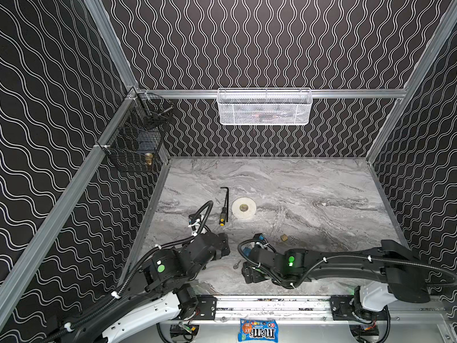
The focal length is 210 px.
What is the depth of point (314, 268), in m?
0.51
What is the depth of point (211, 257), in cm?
52.6
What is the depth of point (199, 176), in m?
1.14
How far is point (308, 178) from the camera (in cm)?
113.1
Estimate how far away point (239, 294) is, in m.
0.79
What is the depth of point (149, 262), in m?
0.47
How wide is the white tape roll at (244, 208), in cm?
11.4
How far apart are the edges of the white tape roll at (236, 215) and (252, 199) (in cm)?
10.9
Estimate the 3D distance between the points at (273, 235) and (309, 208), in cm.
22.6
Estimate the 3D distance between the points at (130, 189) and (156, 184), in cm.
24.1
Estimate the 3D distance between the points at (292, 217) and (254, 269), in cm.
45.7
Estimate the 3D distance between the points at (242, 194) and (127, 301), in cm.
69.0
